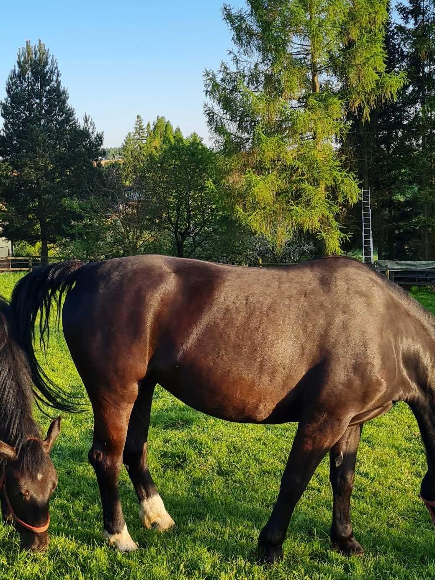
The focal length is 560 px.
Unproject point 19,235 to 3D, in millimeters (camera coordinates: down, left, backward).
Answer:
(-3786, 13491, -37723)

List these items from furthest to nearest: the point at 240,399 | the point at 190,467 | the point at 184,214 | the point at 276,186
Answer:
the point at 184,214 → the point at 276,186 → the point at 190,467 → the point at 240,399

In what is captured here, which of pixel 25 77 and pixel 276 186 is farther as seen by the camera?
pixel 25 77

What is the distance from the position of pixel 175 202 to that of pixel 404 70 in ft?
43.3

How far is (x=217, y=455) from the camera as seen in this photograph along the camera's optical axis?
6250 mm

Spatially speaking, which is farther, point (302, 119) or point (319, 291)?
point (302, 119)

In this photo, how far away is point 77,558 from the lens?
385 cm

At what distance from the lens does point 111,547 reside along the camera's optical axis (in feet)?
13.2

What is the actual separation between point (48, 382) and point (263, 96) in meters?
18.5

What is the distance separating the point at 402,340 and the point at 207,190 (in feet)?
81.9

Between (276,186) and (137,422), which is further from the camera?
(276,186)

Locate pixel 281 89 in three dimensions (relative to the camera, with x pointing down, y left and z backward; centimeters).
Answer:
(-786, -246, -2152)

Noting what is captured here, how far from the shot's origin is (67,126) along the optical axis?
134ft

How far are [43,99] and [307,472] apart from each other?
43082 millimetres

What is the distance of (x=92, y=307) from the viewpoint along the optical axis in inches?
153

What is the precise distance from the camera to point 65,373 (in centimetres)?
1012

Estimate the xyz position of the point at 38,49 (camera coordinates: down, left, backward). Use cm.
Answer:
(-1882, 1398, -4240)

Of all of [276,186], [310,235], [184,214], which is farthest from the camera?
[184,214]

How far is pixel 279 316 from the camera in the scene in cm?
383

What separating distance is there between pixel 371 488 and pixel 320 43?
19168mm

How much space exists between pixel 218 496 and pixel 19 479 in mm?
1934

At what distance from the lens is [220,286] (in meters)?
3.91

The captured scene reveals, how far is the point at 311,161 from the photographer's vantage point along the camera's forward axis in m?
20.8
